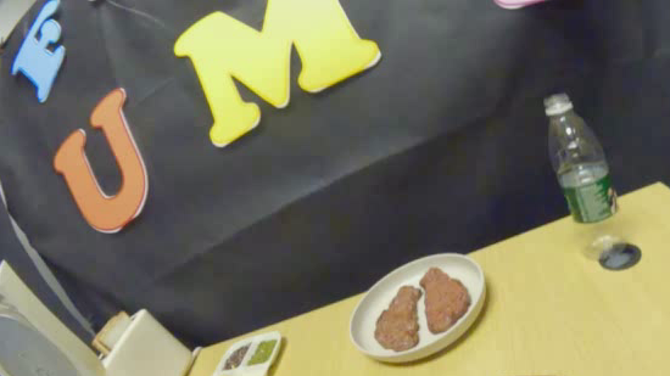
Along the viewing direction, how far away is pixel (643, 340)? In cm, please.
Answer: roughly 24.0 cm
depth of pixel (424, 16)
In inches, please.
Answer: roughly 24.4 in
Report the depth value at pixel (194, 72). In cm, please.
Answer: roughly 75.9 cm
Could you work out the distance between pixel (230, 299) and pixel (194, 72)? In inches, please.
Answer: roughly 21.5 in
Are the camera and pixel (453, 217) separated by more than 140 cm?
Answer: no
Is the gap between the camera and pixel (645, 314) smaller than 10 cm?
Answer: no
